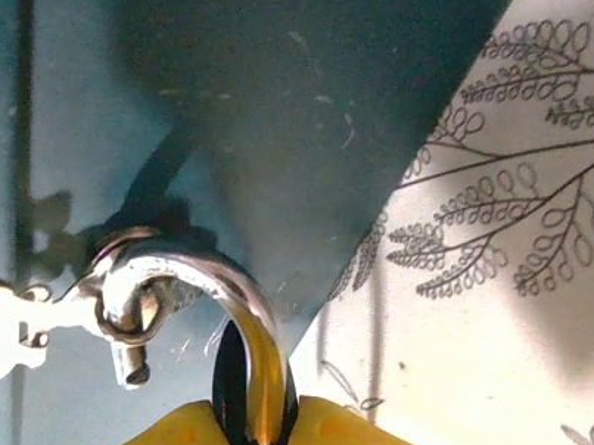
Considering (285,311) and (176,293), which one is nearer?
(176,293)

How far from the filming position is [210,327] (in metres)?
0.10

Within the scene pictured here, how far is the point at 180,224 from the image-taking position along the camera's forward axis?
0.08 meters

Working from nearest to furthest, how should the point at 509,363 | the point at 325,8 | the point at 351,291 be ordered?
the point at 325,8 < the point at 509,363 < the point at 351,291

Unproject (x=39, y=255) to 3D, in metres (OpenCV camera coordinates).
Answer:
(-0.032, 0.004, 0.068)

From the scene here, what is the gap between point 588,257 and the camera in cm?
7.1

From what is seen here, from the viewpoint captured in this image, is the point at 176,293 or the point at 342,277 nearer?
the point at 176,293

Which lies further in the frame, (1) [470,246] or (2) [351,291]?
(2) [351,291]

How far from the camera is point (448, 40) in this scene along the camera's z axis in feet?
0.25

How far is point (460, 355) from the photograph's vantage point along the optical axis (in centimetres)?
8.9

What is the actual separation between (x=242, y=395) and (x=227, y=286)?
0.02 meters

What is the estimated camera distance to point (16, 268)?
68 millimetres

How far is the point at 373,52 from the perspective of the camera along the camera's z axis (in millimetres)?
70

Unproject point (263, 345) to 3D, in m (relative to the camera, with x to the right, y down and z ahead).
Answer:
(-0.005, 0.017, 0.079)

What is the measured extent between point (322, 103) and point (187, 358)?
5.9cm

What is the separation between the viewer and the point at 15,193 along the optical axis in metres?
0.06

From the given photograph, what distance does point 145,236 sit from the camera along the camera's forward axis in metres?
0.07

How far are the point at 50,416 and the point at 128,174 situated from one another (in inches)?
2.31

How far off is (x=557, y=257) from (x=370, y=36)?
0.04 m

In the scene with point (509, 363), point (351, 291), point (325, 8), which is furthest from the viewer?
point (351, 291)

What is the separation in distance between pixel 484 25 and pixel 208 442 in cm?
6.6

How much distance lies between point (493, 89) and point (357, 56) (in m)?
0.02

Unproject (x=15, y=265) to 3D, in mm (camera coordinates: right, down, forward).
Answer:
(-34, 5, 67)
